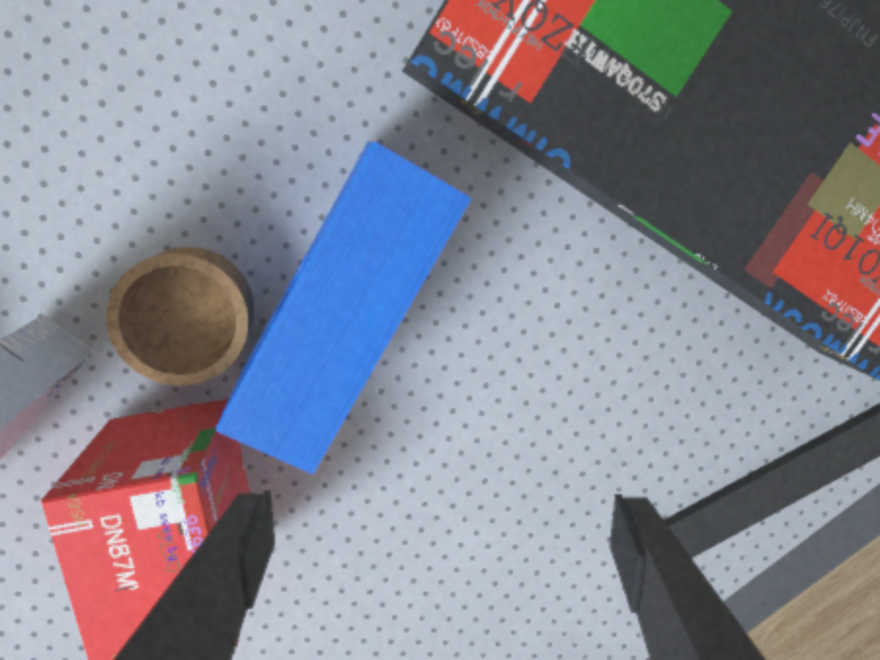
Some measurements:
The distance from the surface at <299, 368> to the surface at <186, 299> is 7.0 cm.
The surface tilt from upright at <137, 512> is 90°.
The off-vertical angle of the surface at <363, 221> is 90°.
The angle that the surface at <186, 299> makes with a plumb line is 90°.
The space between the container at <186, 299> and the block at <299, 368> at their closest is 0.4 cm.
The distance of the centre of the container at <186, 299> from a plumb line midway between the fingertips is 8.1 cm.
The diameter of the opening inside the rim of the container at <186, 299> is 3.9 cm.
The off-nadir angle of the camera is 18°.
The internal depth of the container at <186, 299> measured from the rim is 1.7 cm.
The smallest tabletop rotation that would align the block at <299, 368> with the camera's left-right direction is 60°.
